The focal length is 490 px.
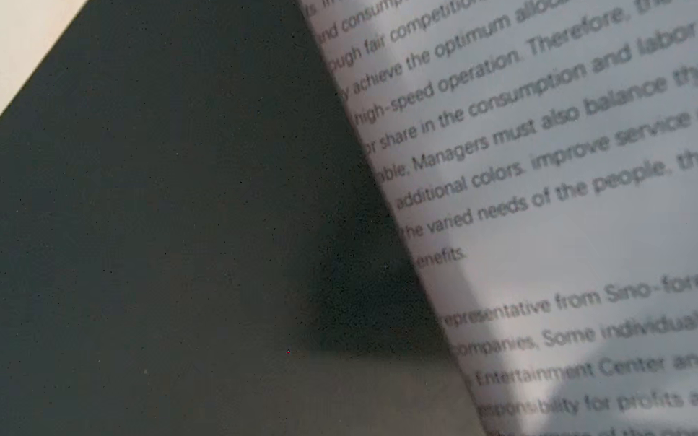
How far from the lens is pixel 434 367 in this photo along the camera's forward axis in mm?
106

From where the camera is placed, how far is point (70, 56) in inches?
5.83

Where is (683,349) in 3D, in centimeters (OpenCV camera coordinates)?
(5.9, 2.1, 8.4)

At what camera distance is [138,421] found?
16.0 cm

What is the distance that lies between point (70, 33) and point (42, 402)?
126 millimetres

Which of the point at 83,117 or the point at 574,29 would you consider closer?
the point at 574,29

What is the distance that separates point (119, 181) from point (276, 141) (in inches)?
2.31

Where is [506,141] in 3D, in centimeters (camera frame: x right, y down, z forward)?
(3.1, -1.4, 9.3)

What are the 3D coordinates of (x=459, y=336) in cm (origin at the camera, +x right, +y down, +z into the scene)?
(2.4, 2.3, 10.4)

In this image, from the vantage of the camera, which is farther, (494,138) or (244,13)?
(244,13)

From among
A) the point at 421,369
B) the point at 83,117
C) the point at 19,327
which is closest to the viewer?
the point at 421,369

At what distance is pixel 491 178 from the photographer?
95 mm

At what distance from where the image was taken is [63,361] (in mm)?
176

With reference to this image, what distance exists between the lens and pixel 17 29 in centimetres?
16.4

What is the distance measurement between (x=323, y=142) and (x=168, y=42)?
0.052m

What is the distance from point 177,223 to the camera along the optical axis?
136 mm

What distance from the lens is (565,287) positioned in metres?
0.092

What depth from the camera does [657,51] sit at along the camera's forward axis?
7.9cm

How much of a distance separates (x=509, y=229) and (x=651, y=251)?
0.080ft

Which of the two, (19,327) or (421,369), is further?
(19,327)

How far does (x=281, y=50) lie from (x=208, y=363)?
0.271 ft

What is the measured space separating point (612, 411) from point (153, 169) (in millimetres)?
123

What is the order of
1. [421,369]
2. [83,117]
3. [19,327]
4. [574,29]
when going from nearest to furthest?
[574,29] < [421,369] < [83,117] < [19,327]
